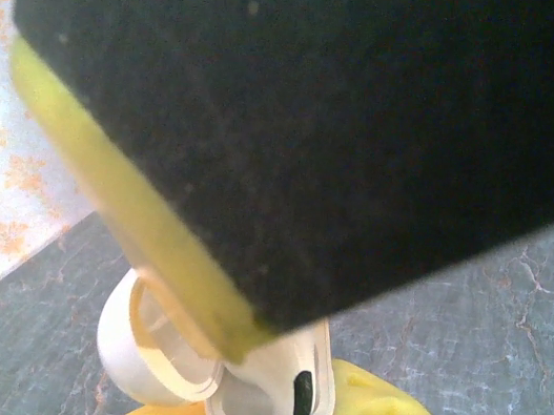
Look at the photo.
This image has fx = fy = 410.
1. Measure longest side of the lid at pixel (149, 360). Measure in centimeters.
1.9 centimeters
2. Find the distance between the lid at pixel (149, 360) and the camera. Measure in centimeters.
5.4 centimeters
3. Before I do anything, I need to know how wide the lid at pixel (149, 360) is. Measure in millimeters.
11 millimeters
